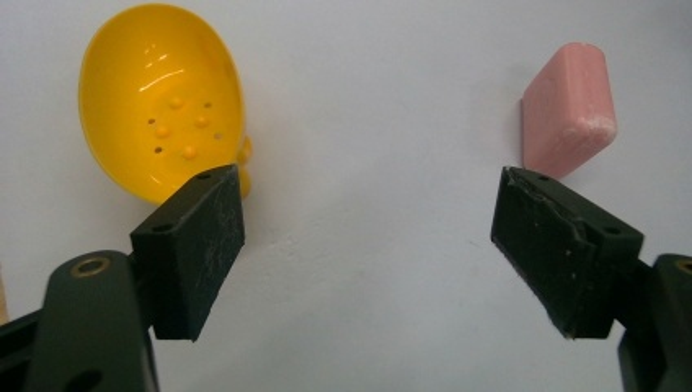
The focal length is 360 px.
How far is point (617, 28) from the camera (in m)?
0.32
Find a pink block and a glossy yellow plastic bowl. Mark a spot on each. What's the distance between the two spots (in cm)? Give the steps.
Pink block: pixel (568, 111), depth ~ 20.1 cm
Glossy yellow plastic bowl: pixel (159, 85), depth ~ 20.2 cm
Difference in the image plane ~ 23.5 cm
Depth difference = 20.2 - 20.1 = 0.1 cm
Straight-line distance = sqrt(difference in the image plane**2 + depth difference**2) = sqrt(23.5**2 + 0.1**2) = 23.5 cm
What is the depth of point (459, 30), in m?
0.30
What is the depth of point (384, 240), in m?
0.20
